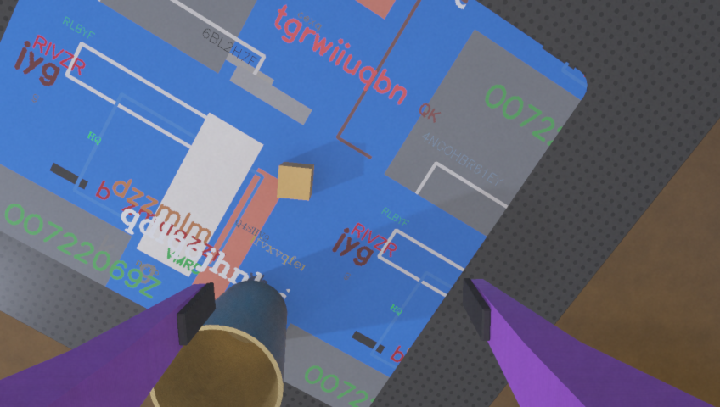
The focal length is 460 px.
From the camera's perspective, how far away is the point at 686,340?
3.907 ft

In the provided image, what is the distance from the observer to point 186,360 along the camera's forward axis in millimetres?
342

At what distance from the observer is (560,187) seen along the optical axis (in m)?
0.39

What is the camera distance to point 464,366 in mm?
421

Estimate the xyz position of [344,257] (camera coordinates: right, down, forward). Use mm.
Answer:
(-13, 46, 398)

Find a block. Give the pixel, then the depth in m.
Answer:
[295,181], 0.358 m

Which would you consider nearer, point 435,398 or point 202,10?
point 202,10

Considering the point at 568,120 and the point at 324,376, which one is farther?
the point at 324,376

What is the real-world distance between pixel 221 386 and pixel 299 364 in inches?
3.23

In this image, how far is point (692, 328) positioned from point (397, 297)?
3.781 feet

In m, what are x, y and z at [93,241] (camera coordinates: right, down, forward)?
(-0.225, 0.032, 0.392)

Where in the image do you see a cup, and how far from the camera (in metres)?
(230,355), 0.387 metres

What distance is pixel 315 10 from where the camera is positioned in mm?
356

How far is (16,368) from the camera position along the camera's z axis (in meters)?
1.19

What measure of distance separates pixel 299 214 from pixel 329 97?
3.90 inches

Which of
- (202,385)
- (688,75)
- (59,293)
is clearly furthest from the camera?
(59,293)

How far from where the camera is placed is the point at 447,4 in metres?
0.36

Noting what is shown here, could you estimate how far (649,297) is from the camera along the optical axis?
1165 millimetres

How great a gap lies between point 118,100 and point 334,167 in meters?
0.18
